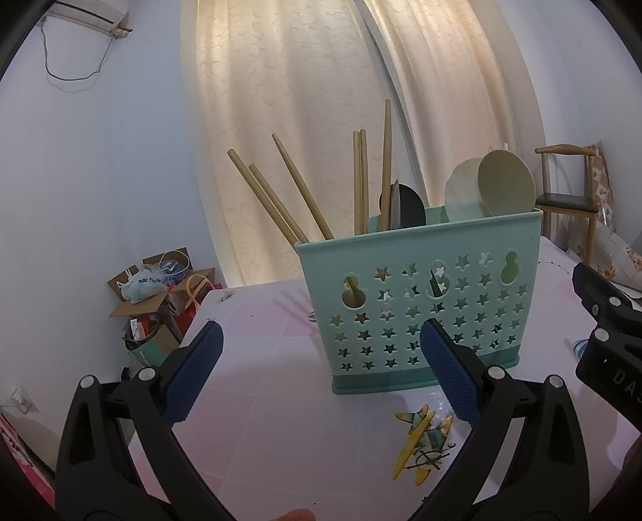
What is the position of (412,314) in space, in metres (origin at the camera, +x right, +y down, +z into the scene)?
(0.055, 0.036, 0.138)

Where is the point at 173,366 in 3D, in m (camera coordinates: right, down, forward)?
(-0.052, 0.039, 0.069)

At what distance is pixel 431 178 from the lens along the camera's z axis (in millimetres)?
1240

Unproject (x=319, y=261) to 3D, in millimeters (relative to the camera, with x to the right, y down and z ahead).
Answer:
(-1, 3, 138)

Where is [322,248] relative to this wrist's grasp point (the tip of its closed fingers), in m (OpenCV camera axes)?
(0.001, -0.039, 0.005)

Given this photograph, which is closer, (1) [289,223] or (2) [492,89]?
(1) [289,223]

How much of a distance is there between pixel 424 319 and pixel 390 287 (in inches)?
1.25

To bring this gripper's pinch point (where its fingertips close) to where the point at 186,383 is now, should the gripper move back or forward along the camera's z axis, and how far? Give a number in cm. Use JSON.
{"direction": "back", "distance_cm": 6.1}

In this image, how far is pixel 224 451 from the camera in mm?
147

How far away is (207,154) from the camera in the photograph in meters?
1.327

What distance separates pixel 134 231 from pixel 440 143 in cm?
192.3

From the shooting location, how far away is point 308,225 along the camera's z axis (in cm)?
128.1

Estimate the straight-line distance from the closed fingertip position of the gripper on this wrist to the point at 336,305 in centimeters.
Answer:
1.8

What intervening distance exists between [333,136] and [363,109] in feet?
0.755

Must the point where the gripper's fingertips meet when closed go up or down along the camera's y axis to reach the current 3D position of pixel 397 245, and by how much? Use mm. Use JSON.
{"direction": "up", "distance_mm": 40}

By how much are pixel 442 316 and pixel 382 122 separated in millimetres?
1266

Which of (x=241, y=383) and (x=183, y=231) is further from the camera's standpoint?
(x=183, y=231)

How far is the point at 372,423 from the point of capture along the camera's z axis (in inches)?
6.10

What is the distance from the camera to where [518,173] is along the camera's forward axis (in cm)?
11.5

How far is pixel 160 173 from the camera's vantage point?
1.179 metres

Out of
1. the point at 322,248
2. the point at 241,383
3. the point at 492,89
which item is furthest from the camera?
the point at 492,89

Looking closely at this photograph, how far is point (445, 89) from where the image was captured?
3.683 feet

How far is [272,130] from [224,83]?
0.623 metres

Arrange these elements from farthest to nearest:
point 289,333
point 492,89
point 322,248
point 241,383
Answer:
1. point 492,89
2. point 289,333
3. point 241,383
4. point 322,248

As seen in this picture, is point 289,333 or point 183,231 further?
point 183,231

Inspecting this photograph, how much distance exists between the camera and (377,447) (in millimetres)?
135

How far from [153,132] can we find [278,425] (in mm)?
1682
